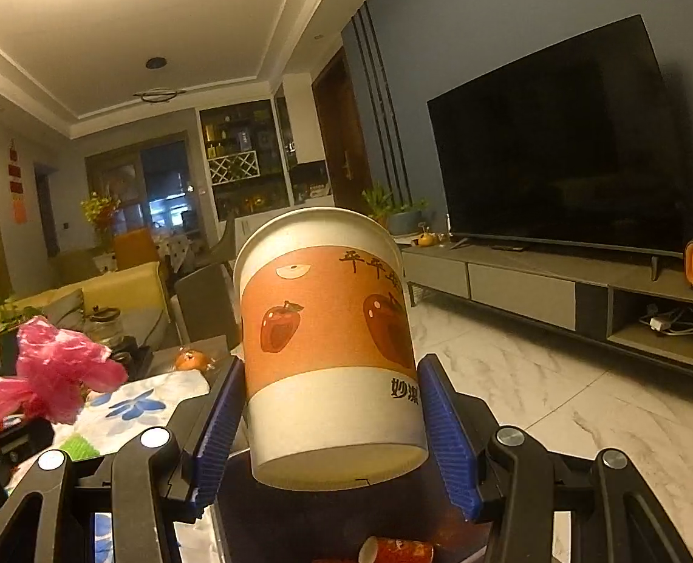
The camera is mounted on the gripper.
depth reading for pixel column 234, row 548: 24.5 centimeters
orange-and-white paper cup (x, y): column 327, row 337
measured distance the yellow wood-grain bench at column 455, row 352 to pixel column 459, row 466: yellow wood-grain bench not found
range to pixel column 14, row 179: 271.6 centimeters
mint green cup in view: no
